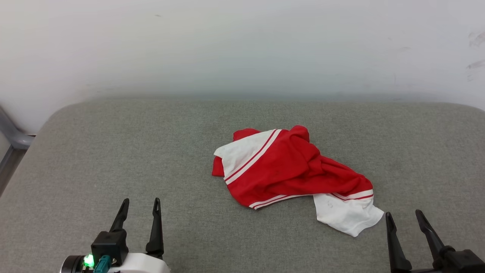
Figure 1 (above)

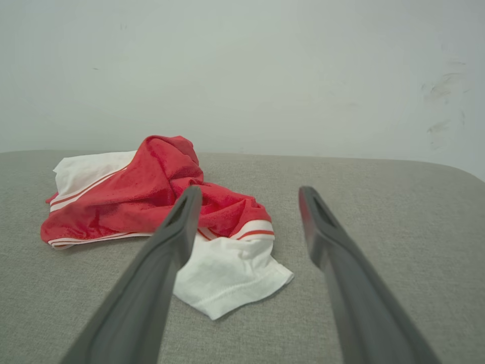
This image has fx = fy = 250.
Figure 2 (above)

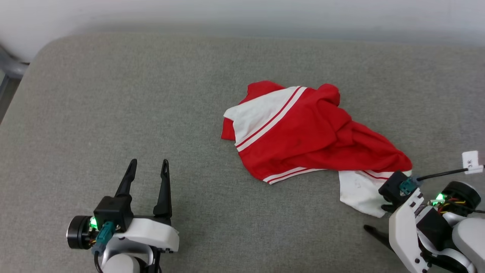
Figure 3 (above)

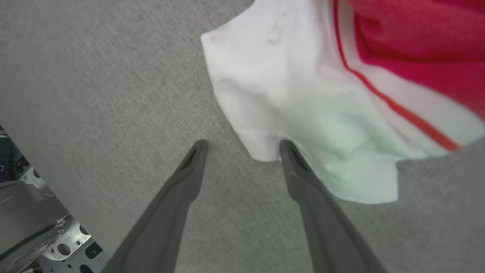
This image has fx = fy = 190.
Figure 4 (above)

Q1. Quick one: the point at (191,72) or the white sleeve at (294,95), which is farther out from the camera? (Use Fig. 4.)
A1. The point at (191,72)

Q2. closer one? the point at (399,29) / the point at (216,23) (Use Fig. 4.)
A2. The point at (399,29)

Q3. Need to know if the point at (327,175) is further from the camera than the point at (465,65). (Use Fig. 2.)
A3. No

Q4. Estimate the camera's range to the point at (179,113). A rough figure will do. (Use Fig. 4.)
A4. 11 centimetres

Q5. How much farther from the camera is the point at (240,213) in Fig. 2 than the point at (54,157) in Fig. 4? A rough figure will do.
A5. 13 centimetres

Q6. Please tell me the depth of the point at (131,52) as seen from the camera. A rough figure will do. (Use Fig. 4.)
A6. 11 centimetres

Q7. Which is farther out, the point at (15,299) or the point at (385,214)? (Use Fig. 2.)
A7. The point at (385,214)

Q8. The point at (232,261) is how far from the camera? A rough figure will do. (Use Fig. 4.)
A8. 11 centimetres

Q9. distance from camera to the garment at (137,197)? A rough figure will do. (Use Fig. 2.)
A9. 27 centimetres

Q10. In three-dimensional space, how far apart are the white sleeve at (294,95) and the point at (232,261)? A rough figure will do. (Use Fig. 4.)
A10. 11 centimetres

